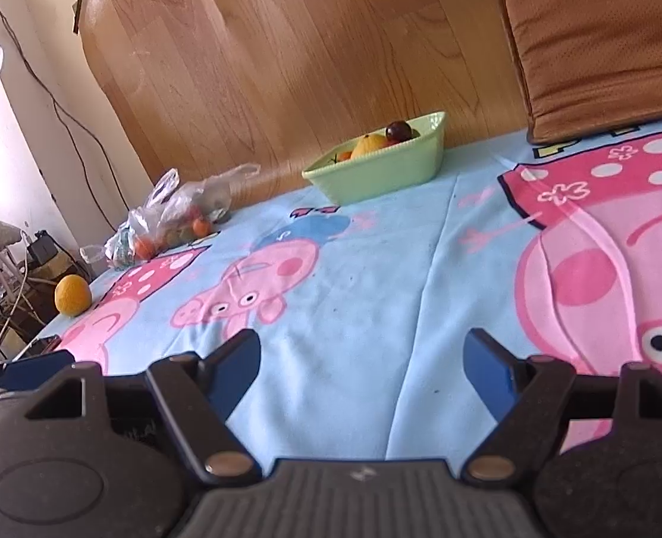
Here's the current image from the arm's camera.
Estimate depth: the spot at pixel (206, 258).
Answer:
roughly 54.7 cm
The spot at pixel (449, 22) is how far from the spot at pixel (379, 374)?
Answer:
roughly 47.7 cm
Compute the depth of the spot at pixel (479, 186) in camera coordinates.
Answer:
roughly 38.5 cm
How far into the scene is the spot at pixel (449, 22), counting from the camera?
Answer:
roughly 49.8 cm
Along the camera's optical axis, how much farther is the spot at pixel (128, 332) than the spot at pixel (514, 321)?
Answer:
roughly 22.1 cm
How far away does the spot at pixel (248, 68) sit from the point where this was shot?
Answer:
roughly 63.6 cm
